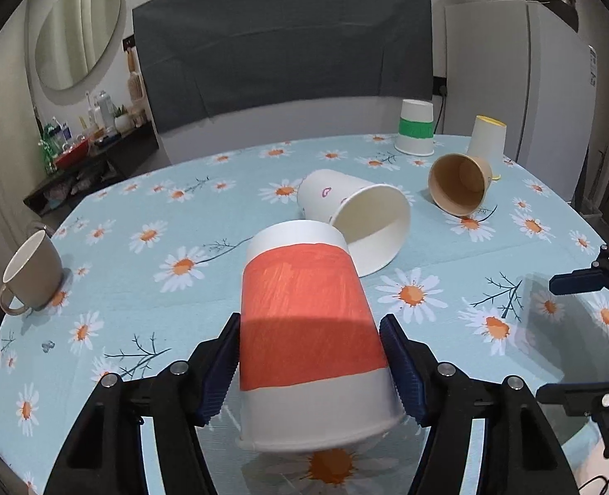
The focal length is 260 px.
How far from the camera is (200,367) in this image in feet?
0.247

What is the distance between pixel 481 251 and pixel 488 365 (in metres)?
0.119

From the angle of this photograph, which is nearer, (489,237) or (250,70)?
(489,237)

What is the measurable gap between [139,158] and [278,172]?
735 mm

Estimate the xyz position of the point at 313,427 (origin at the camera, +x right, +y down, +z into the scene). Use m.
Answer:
(0.002, 0.053, 0.062)

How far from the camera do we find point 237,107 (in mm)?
847

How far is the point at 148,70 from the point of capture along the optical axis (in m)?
0.681

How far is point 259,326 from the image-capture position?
0.088 meters

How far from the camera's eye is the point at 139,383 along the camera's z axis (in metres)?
0.066

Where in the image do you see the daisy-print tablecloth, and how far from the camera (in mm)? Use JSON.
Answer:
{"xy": [154, 282], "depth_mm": 216}

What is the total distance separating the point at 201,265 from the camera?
228 millimetres

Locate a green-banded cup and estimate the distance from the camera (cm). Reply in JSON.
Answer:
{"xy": [415, 128], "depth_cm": 36.2}

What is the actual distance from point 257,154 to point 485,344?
1.436 ft

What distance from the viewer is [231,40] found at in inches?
26.35

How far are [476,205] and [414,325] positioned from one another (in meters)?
0.177

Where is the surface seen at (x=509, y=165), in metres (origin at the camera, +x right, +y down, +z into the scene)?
(0.403, -0.166, 0.367)

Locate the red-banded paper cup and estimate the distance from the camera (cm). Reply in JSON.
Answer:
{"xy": [308, 336], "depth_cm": 8.0}

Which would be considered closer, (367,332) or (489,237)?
(367,332)

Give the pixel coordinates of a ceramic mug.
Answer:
[32, 274]

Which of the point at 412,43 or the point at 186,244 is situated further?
the point at 412,43

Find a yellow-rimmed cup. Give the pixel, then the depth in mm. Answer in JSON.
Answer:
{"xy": [487, 143], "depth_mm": 292}

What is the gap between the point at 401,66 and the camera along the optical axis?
77.3 centimetres

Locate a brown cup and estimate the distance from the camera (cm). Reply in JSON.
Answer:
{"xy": [460, 186], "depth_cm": 28.6}
